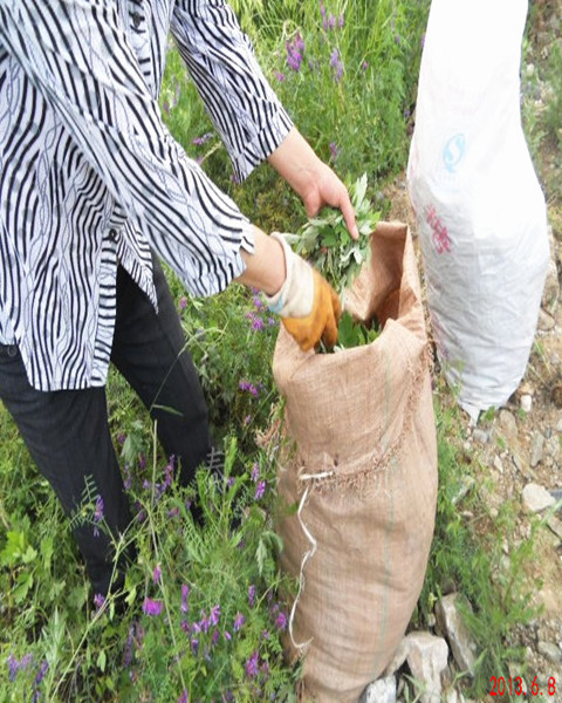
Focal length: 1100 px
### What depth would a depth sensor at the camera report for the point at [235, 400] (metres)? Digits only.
2.39

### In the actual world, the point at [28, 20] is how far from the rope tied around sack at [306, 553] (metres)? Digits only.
0.99

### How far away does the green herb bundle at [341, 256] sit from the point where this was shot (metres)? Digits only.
1.89

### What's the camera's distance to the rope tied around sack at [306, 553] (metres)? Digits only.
1.88

